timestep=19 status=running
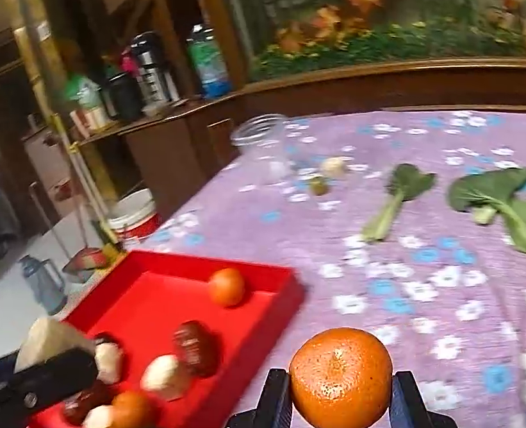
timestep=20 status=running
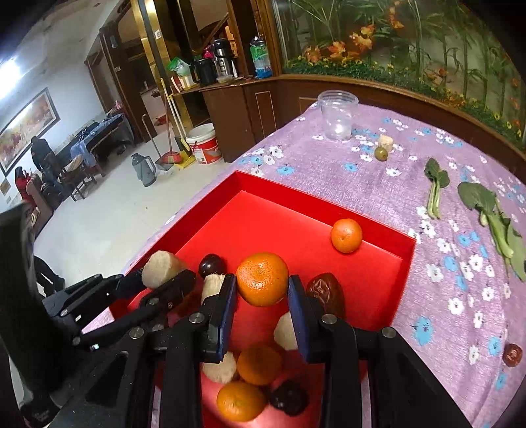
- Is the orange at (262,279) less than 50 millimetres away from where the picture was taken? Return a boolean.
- False
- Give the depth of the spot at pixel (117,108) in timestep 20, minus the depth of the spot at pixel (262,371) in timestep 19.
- 2298 millimetres.
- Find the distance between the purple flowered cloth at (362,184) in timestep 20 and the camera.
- 252 millimetres.
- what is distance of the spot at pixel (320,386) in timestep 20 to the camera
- 118 millimetres.
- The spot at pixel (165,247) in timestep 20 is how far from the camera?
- 216 millimetres.
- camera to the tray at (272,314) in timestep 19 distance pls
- 292 millimetres.
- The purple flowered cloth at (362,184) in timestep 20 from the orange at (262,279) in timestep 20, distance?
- 219 millimetres.
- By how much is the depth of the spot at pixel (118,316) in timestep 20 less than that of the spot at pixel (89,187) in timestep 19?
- 1985 millimetres.
